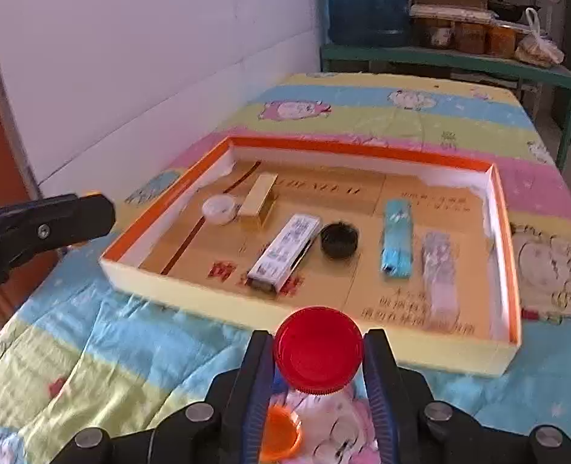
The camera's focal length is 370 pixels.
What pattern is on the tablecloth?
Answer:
Colourful stripes with small printed shapes
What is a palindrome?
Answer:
A palindrome is a word or phrase that reads the same forwards and backwards.
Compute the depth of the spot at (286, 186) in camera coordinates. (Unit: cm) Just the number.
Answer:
37.9
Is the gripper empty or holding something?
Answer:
The gripper is holding a round red object between its fingers.
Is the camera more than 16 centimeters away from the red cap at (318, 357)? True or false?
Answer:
False.
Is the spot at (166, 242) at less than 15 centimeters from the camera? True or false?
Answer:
False.
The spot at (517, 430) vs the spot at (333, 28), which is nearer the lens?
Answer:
spot at (517, 430)
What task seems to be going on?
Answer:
The gripper seems to be moving a round red object to or from a shallow box of small items.
